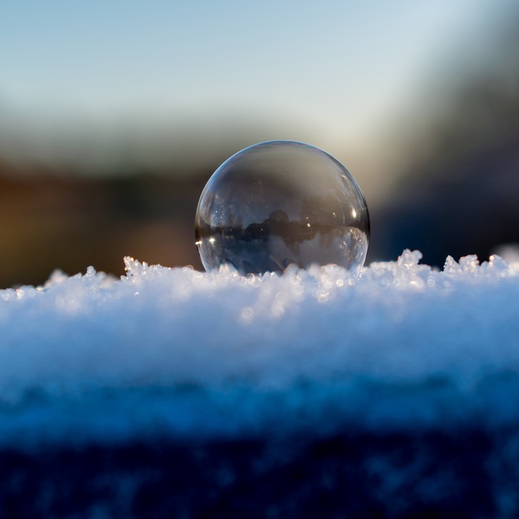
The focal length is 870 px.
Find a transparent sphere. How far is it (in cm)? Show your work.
Position in the image: (281, 211)
Edges: (196, 213), (365, 209)
Size in pixels = √((365 − 196)² + (213 − 209)²) = 169 px
Actual size ≈ 3.5 cm
Depth = focal length × actual size / size in pixels = 870 × 3.5 / 169 = 18.0 cm
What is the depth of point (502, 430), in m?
0.10
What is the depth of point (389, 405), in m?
0.10
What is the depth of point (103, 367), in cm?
10.7
